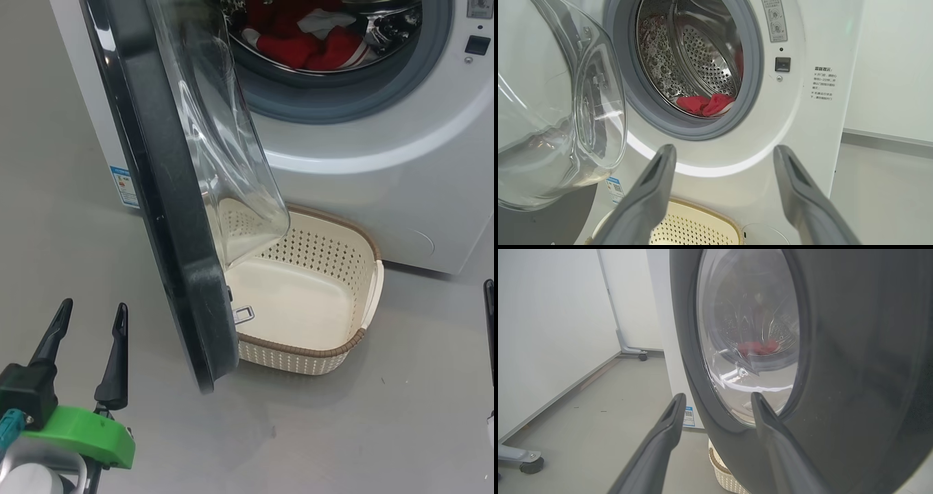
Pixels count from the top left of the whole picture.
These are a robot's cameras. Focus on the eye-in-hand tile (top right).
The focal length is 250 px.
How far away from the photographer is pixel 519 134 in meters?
0.230

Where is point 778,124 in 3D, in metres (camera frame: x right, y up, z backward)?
(0.099, -0.004, -0.394)

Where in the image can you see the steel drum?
[694,48]

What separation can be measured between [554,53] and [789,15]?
283 millimetres

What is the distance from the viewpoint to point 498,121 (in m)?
0.215

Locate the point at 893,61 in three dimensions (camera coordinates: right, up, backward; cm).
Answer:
(54.8, 18.7, -77.8)

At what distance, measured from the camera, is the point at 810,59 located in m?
0.326

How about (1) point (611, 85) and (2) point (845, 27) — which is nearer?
(2) point (845, 27)

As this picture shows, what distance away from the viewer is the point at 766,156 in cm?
40.6

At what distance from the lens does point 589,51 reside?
33.0 centimetres

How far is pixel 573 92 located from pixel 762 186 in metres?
0.324

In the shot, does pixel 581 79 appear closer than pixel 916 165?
Yes

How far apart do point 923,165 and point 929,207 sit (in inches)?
8.85

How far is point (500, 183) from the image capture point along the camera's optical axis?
220mm

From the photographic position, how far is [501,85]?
22.1 centimetres

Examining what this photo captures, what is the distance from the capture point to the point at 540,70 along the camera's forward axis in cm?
26.2

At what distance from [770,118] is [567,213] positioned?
0.321 metres

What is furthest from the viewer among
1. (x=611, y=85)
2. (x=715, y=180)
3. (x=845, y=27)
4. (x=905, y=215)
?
(x=905, y=215)
